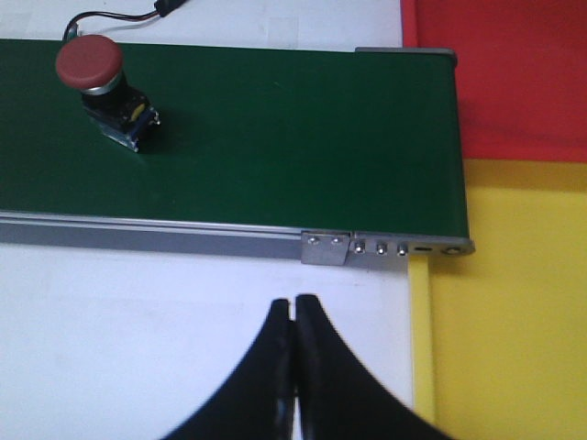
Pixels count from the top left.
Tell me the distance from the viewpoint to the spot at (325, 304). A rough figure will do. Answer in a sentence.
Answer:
In this image, the depth of the spot at (325, 304) is roughly 14 in.
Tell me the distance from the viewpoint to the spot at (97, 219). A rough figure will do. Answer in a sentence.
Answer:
In this image, the depth of the spot at (97, 219) is roughly 12 in.
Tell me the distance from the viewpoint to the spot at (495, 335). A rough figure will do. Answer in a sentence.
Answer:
In this image, the depth of the spot at (495, 335) is roughly 13 in.
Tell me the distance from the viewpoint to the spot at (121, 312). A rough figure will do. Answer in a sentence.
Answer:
In this image, the depth of the spot at (121, 312) is roughly 14 in.
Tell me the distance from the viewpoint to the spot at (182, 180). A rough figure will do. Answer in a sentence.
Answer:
In this image, the depth of the spot at (182, 180) is roughly 12 in.
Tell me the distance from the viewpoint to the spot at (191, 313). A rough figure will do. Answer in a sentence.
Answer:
In this image, the depth of the spot at (191, 313) is roughly 14 in.
